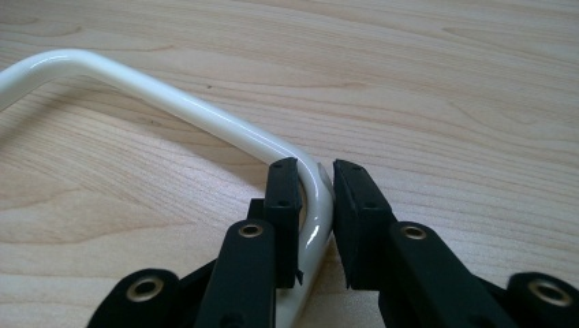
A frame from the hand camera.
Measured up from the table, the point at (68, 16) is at 0in.
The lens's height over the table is 4in.
